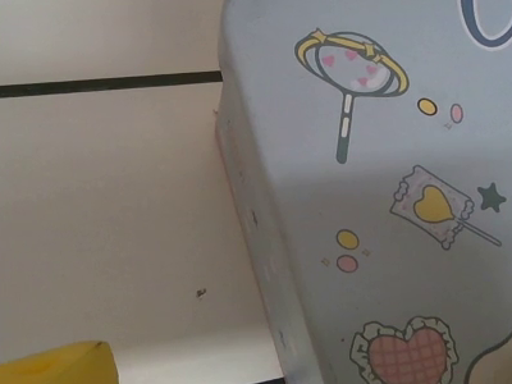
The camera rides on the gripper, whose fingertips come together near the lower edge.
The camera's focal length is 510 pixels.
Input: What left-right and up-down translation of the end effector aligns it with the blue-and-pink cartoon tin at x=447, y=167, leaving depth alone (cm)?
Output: 2 centimeters to the right and 3 centimeters up
